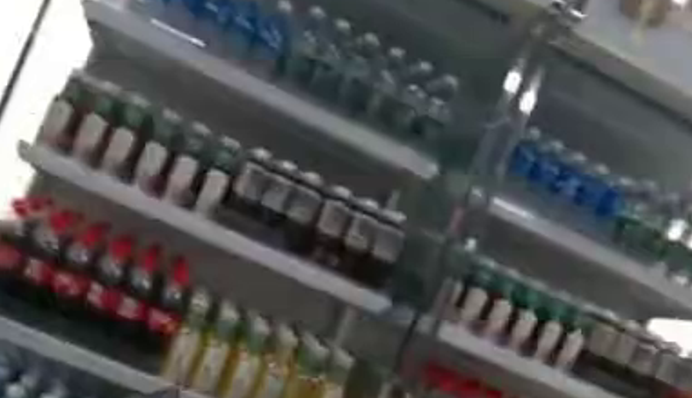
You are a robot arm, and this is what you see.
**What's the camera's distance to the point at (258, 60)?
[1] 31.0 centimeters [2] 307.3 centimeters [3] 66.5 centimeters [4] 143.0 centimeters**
4

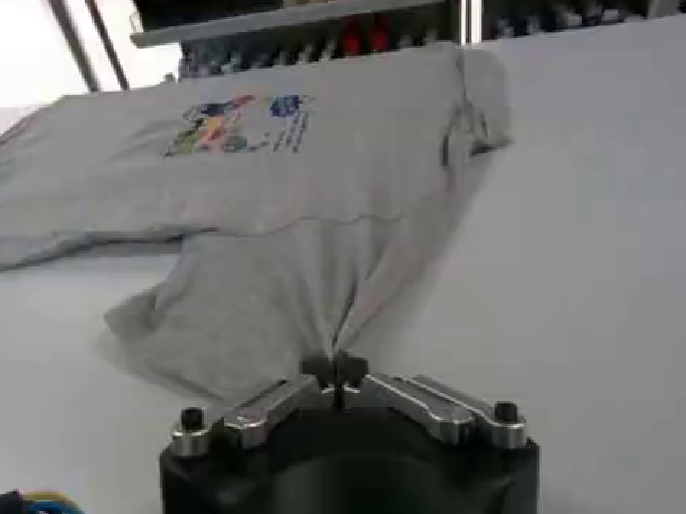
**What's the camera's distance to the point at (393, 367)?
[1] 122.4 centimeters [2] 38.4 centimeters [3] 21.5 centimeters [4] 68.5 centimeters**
3

